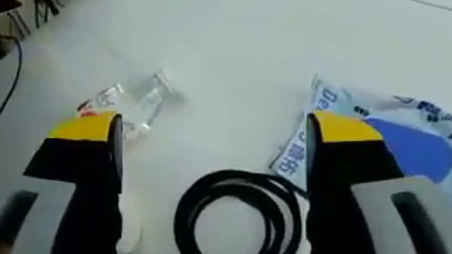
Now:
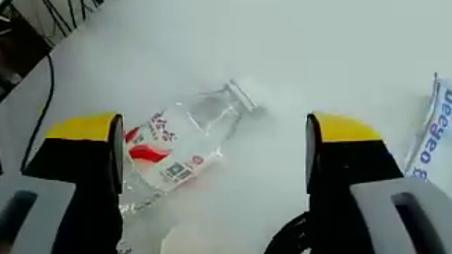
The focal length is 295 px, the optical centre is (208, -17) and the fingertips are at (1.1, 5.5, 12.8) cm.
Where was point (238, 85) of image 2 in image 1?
[163, 74]
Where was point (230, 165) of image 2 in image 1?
[155, 135]
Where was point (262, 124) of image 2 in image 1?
[180, 105]
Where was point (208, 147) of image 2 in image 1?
[138, 117]
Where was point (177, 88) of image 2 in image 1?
[120, 78]
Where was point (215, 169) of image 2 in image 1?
[143, 138]
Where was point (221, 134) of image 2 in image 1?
[148, 109]
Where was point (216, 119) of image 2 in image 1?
[145, 99]
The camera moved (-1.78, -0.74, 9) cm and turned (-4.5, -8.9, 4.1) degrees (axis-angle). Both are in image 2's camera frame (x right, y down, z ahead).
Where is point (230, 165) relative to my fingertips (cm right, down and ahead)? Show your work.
Same point in image 1: (155, 135)
Lens distortion: too large to triangulate
Estimated depth ≈ 20.9 cm
Right of the camera ≈ 1.9 cm
Down from the camera ≈ 15.0 cm
Offset = (right, down, depth) − fingertips = (1.9, 15.0, 20.9) − (1.1, 5.5, 12.8) = (0.8, 9.5, 8.1) cm
Between the fingers? no
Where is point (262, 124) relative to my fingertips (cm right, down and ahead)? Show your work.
Same point in image 1: (180, 105)
Lens distortion: too large to triangulate
Estimated depth ≈ 22.8 cm
Right of the camera ≈ 4.7 cm
Down from the camera ≈ 12.1 cm
Offset = (right, down, depth) − fingertips = (4.7, 12.1, 22.8) − (1.1, 5.5, 12.8) = (3.6, 6.6, 10.0) cm
Between the fingers? no
